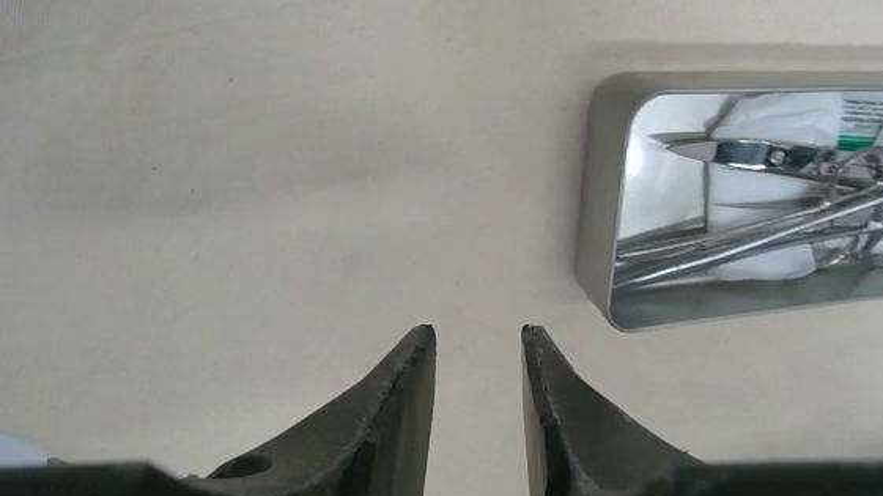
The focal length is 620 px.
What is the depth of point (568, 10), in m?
0.196
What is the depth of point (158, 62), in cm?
17.0
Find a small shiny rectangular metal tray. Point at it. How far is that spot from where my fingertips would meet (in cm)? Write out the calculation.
Where the fingertips would meet: pixel (479, 333), depth ~ 14.8 cm
Small shiny rectangular metal tray: pixel (641, 191), depth ~ 23.1 cm
Forward = object depth - fingertip depth = 23.1 - 14.8 = 8.3 cm
Right of the fingertips ~ 5.6 cm
Down from the fingertips ~ -4.0 cm
Straight-line distance = sqrt(forward**2 + right**2 + down**2) = sqrt(8.3**2 + 5.6**2 + (-4.0)**2) = 10.8 cm
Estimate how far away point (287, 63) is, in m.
0.180
